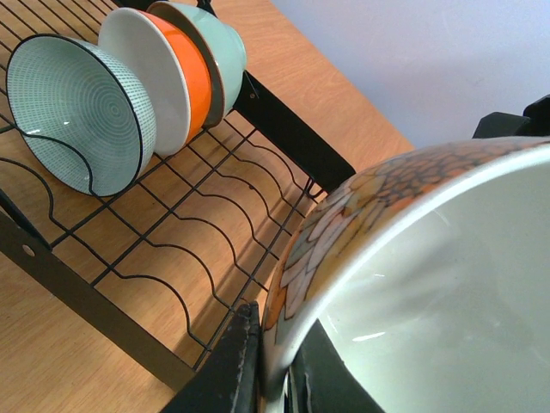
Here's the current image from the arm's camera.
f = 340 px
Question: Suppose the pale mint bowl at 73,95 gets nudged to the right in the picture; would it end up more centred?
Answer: yes

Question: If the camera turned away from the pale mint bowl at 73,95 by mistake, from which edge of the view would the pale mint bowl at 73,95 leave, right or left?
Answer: left

